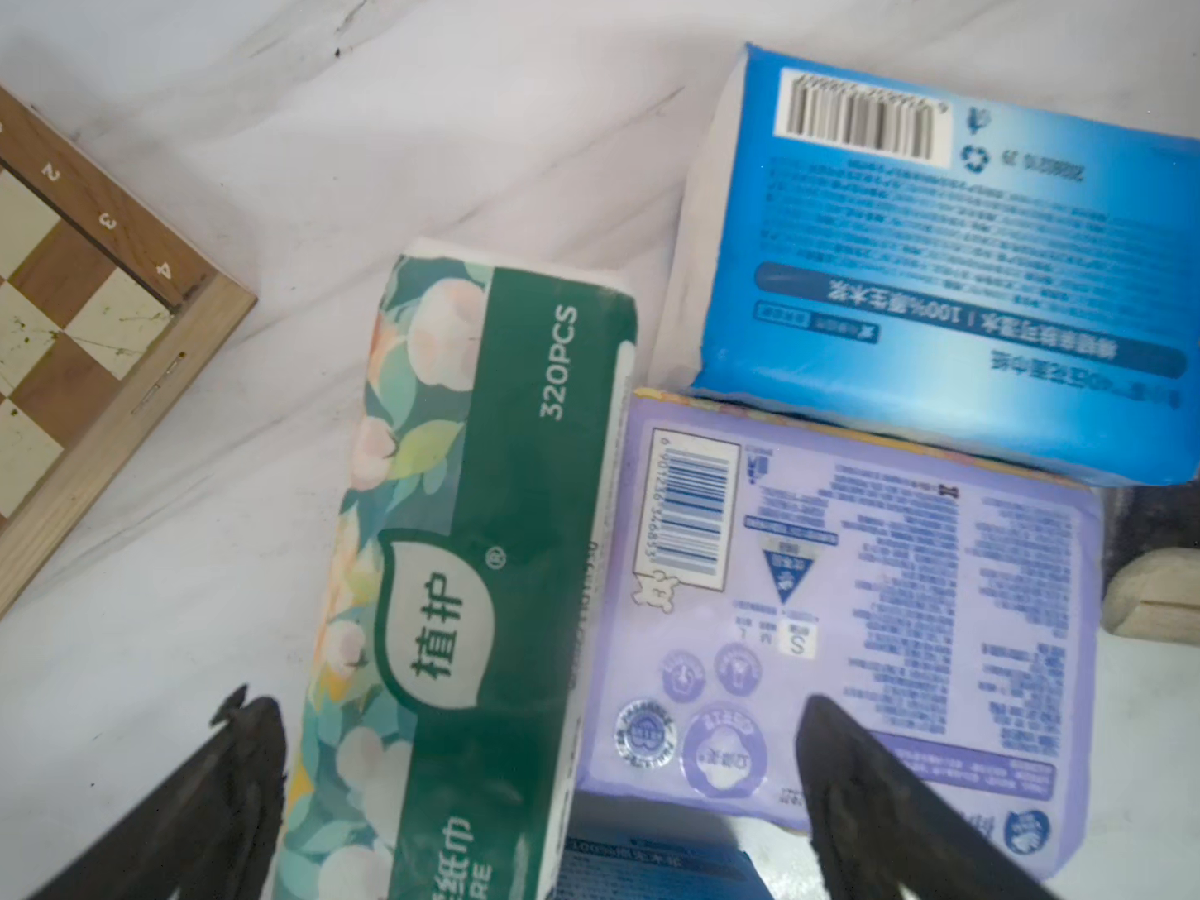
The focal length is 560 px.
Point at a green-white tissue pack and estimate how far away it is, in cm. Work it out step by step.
Location: (469, 533)
Edges: (330, 579), (592, 626)
Apparent size = √((592 − 330)² + (626 − 579)²) = 266 px
Real size ≈ 5.3 cm
Depth = focal length × real size / apparent size = 560 × 5.3 / 266 = 11.2 cm
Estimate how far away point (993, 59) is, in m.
0.225
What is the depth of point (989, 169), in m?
0.146
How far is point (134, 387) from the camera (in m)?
0.179
